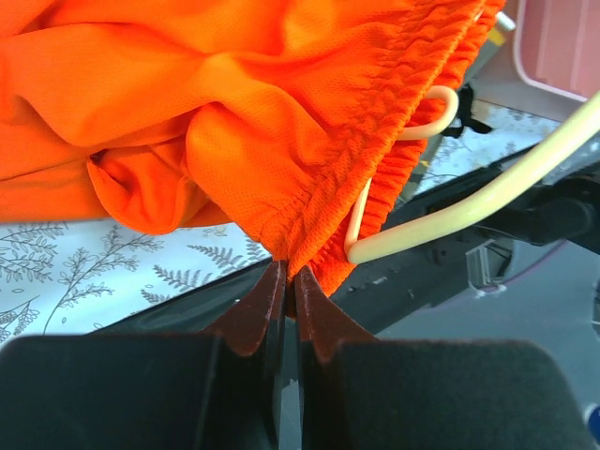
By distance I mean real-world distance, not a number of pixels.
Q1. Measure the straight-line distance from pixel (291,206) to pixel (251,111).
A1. Roughly 1.8 inches

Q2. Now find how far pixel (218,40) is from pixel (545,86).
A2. Roughly 11.9 inches

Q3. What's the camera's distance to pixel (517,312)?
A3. Roughly 19.6 inches

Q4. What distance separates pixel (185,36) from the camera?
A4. Roughly 6.7 inches

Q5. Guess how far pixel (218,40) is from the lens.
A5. Roughly 6.8 inches

